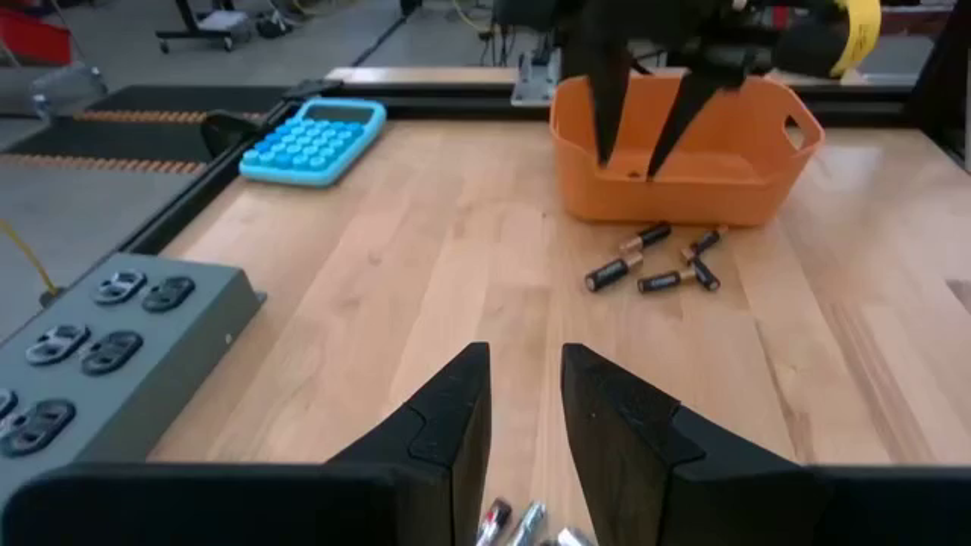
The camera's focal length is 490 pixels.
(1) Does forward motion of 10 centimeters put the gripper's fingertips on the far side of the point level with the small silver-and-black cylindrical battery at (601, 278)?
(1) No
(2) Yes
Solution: 1
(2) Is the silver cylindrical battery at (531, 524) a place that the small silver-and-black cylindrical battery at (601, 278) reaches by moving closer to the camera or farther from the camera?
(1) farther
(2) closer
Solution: 2
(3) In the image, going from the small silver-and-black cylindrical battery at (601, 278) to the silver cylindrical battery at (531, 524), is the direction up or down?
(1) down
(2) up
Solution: 1
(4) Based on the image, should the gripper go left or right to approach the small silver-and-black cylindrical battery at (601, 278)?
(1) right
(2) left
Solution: 1
